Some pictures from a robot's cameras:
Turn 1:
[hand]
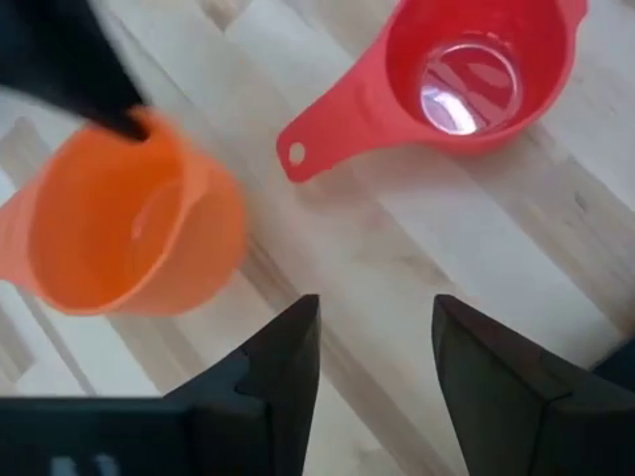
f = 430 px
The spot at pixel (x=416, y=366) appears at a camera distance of 8.9in.
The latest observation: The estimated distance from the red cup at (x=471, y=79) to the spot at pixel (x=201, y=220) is 6.1in.
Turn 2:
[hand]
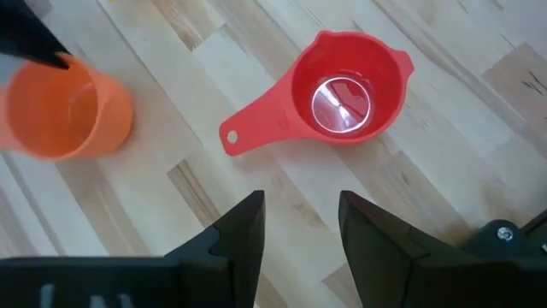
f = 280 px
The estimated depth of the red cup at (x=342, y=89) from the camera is 9.2in.
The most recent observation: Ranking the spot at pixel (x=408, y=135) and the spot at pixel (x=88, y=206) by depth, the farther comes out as the spot at pixel (x=88, y=206).
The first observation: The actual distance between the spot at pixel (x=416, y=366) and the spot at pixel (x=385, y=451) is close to 1.9in.
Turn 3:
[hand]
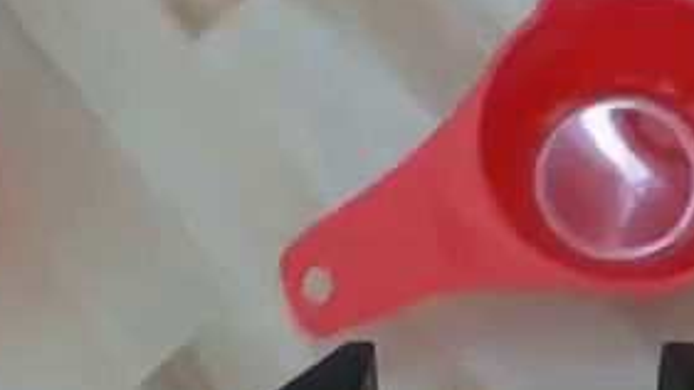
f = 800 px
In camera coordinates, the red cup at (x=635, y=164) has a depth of 9.1in.
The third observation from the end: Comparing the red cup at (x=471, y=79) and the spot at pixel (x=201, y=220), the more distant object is the red cup at (x=471, y=79).
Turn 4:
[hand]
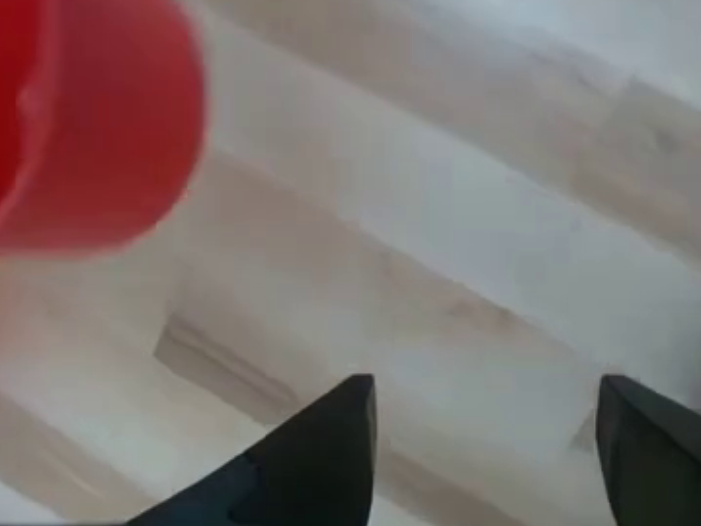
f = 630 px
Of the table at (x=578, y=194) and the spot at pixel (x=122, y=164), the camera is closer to the spot at pixel (x=122, y=164).
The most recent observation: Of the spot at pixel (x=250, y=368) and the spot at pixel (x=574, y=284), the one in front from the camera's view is the spot at pixel (x=574, y=284).
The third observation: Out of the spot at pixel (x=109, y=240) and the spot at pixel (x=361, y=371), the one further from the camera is the spot at pixel (x=109, y=240).
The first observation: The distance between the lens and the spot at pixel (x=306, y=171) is 8.4in.
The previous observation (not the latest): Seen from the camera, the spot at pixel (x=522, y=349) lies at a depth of 9.3in.
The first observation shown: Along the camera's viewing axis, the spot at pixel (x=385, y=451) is 8.9in out.
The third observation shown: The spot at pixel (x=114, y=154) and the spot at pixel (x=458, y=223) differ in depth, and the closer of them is the spot at pixel (x=458, y=223).
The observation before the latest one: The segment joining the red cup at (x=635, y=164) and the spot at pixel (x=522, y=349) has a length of 2.6in.
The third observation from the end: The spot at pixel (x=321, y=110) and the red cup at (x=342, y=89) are 1.0in apart.
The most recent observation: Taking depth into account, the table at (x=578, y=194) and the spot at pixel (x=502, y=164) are 1.1in apart.
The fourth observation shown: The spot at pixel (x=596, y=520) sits 8.4in from the camera.
